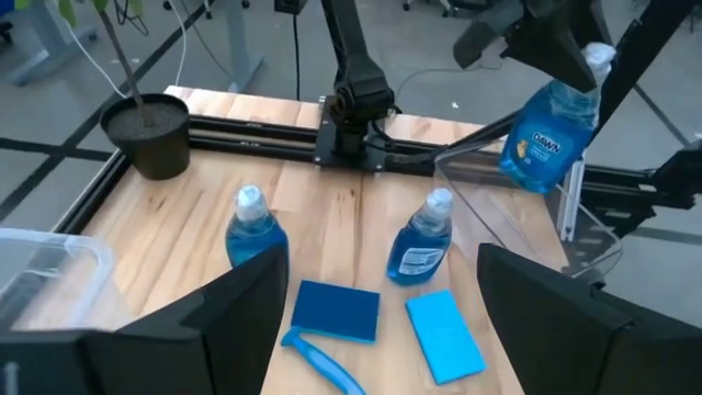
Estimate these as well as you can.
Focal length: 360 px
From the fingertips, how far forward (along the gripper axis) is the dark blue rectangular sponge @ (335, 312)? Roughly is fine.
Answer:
approx. 27 cm
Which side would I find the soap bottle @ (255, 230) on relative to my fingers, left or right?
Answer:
left
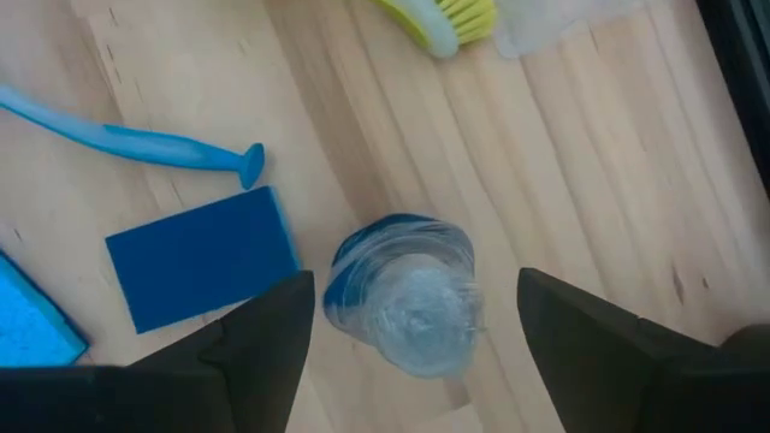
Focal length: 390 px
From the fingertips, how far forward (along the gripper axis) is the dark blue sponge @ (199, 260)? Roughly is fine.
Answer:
approx. 12 cm
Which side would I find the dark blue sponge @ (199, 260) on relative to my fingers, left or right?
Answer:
left
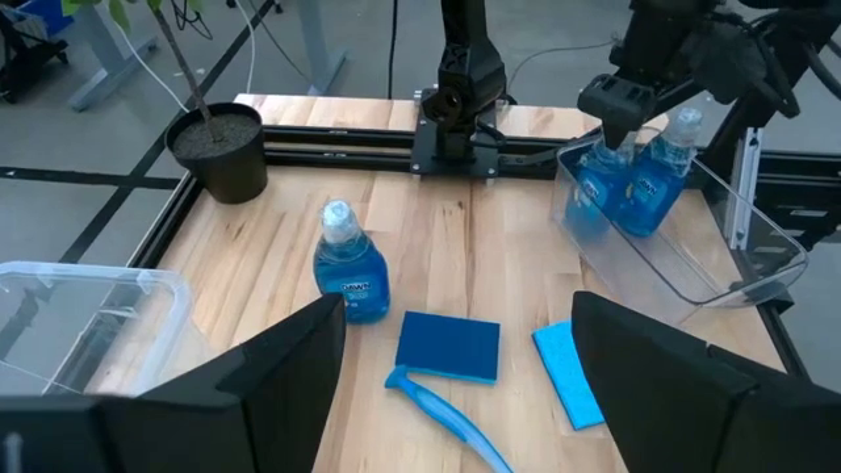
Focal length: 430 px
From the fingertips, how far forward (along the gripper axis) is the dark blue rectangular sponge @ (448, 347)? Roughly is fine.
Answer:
approx. 28 cm
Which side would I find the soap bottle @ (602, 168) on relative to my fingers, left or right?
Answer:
right
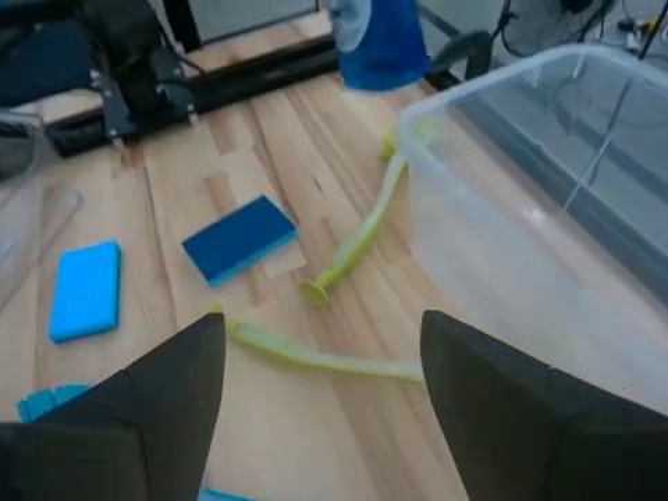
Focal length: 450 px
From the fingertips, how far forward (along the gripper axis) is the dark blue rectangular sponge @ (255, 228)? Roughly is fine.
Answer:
approx. 35 cm
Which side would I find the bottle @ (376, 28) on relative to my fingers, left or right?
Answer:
right
